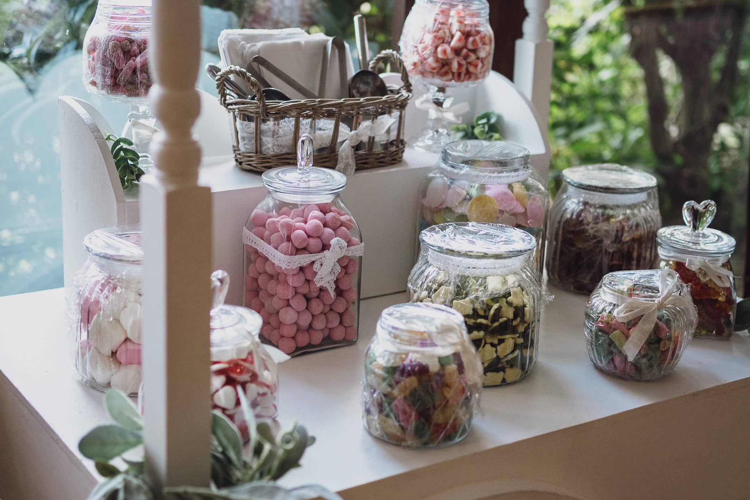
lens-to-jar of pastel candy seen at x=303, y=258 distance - 140 centimeters
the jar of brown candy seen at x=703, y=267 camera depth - 151 centimeters
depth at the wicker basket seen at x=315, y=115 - 152 centimeters
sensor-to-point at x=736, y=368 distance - 147 centimeters
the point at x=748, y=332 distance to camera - 158 centimeters
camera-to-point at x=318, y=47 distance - 163 centimeters
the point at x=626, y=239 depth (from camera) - 163 centimeters
